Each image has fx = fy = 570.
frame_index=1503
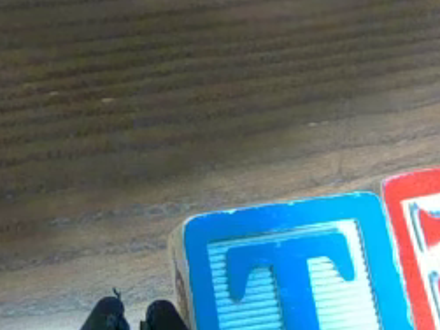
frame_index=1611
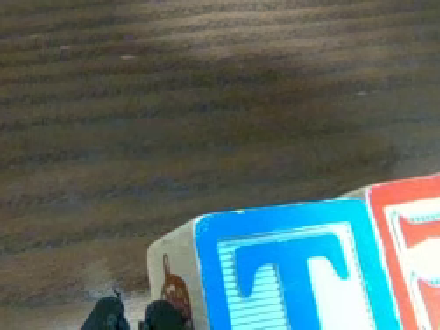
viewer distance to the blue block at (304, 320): 84 millimeters
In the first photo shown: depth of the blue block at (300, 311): 82 millimeters
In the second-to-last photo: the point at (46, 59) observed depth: 135 millimeters
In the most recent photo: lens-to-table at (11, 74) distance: 111 millimeters
